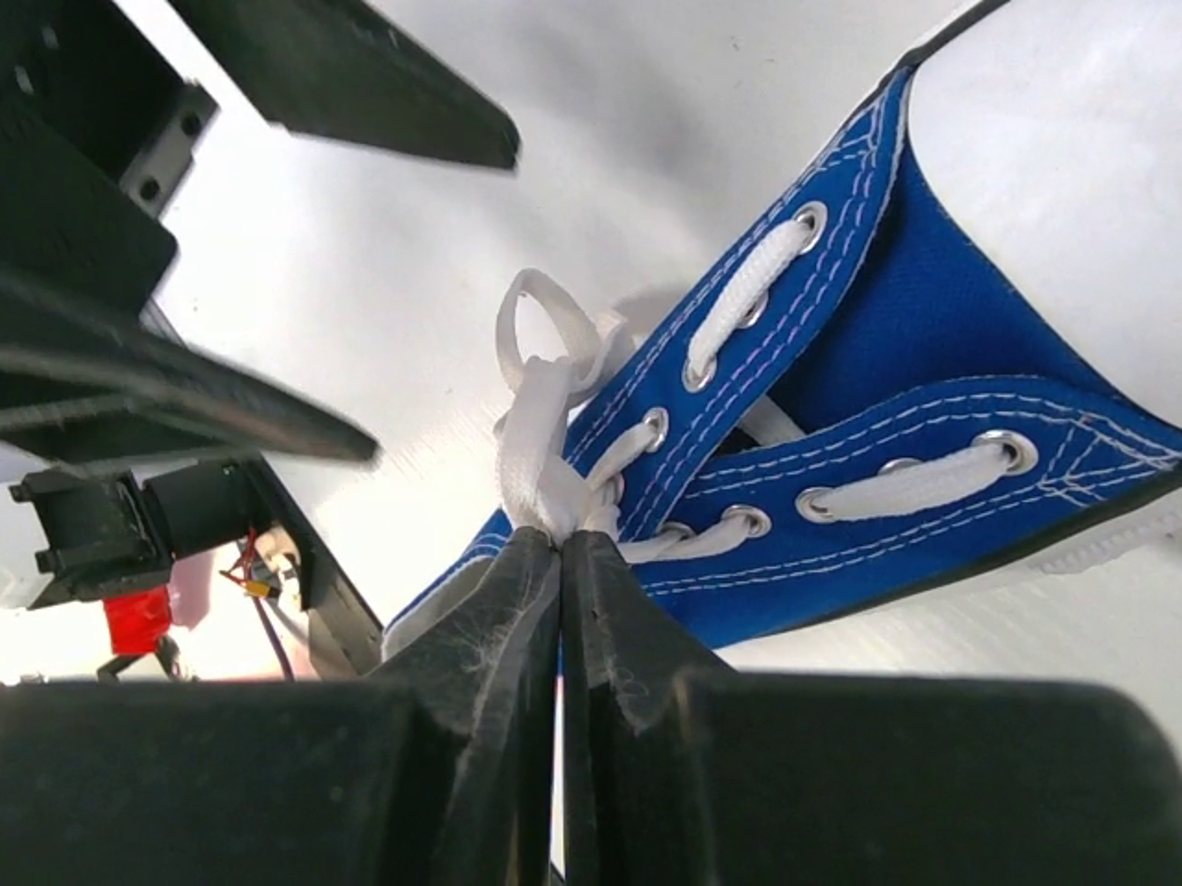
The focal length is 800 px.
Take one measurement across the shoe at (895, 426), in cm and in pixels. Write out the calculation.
Physical span: about 8.6 cm
Edges: (834, 138), (930, 587)
Apparent span = sqrt((930 - 834)^2 + (587 - 138)^2) = 459 px
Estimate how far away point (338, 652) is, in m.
0.540
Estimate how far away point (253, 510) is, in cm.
57.5
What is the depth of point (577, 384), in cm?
18.0
